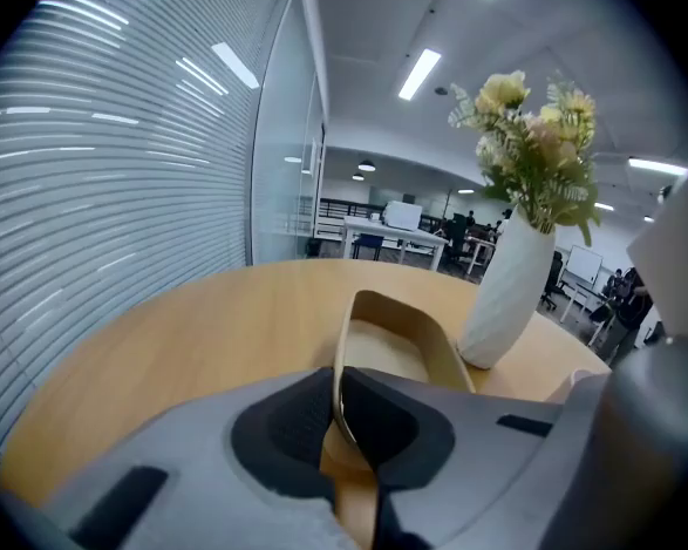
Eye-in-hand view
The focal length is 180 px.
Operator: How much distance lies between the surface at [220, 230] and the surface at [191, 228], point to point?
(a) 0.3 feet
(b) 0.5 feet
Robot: (b)
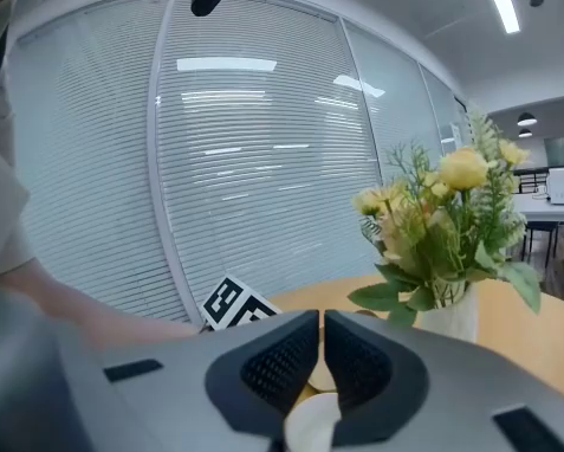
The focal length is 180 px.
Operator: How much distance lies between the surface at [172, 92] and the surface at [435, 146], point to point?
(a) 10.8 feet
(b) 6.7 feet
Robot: (b)
